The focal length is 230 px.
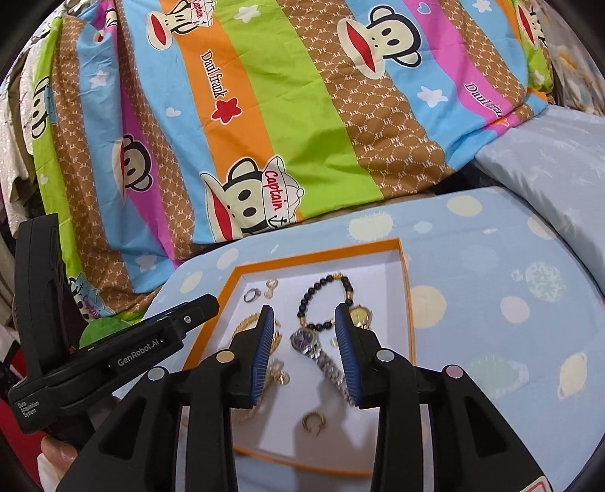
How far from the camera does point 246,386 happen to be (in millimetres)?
65

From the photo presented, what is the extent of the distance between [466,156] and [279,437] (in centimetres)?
44.6

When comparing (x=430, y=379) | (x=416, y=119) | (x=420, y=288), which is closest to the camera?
(x=430, y=379)

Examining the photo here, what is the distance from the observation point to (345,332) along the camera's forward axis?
0.095 metres

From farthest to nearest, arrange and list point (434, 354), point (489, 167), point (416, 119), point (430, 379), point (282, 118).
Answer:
point (282, 118)
point (416, 119)
point (489, 167)
point (434, 354)
point (430, 379)

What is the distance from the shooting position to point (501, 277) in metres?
0.161

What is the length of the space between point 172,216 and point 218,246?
0.575ft

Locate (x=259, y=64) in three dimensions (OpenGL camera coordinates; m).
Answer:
(-0.099, 0.420, -0.385)

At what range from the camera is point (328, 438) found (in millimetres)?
130

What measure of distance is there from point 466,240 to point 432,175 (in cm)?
16.8

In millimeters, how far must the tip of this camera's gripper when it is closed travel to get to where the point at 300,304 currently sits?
119

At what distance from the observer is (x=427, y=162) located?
0.322 m

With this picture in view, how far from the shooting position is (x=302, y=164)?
1.406 ft

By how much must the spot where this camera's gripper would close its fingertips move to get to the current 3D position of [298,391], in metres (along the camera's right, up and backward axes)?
(-0.005, -0.076, -0.041)

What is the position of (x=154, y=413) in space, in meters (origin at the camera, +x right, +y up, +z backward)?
(-0.043, -0.046, -0.046)

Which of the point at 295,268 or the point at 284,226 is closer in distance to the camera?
the point at 295,268

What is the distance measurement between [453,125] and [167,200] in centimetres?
68.3

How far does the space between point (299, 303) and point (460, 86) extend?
0.546 metres

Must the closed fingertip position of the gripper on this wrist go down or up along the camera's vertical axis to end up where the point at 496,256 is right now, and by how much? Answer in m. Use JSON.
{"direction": "up", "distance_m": 0.035}

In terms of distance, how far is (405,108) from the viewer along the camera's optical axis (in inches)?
13.90

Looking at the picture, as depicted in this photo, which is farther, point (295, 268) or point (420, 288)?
point (295, 268)

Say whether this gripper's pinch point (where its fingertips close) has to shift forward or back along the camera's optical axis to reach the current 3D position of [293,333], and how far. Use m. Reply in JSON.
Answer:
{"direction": "forward", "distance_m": 0.084}

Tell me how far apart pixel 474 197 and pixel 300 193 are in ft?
1.034

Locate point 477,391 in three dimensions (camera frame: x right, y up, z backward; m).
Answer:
(0.056, -0.044, -0.050)

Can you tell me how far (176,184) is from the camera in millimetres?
523

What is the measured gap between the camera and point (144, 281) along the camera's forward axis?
54.2 cm

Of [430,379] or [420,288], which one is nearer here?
[430,379]
